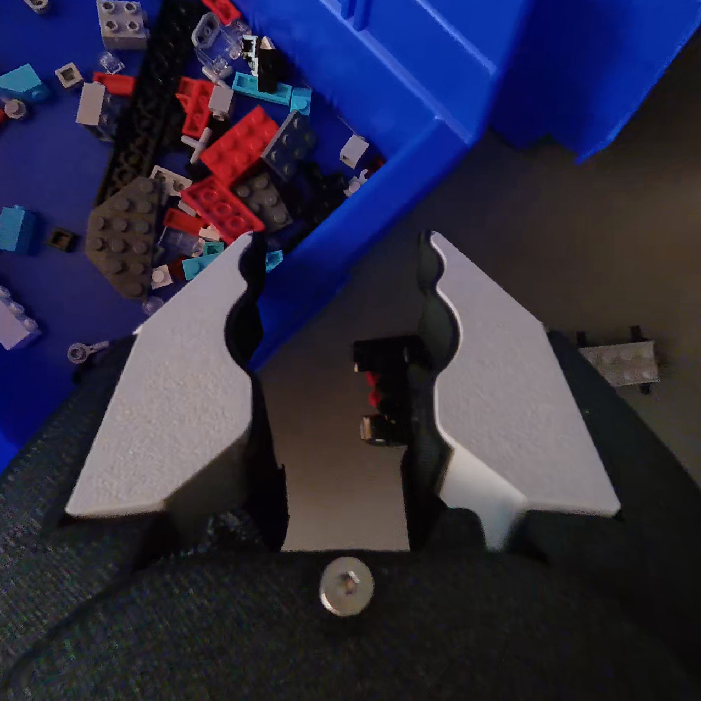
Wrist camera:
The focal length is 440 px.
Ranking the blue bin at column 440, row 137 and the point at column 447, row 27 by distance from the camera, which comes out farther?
the blue bin at column 440, row 137
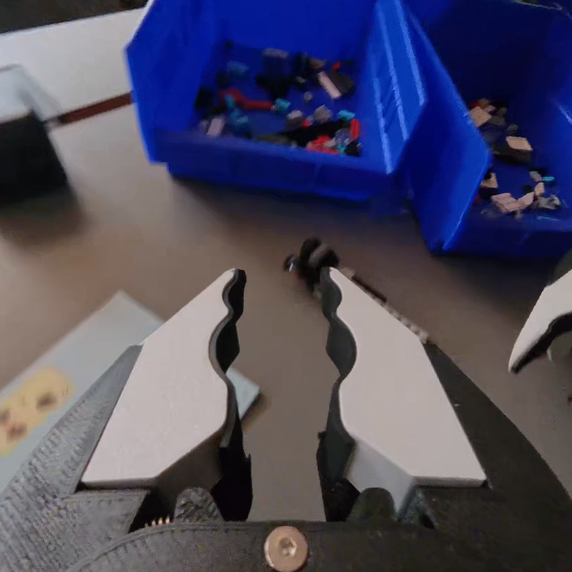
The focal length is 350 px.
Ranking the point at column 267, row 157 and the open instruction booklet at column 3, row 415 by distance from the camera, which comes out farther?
the point at column 267, row 157
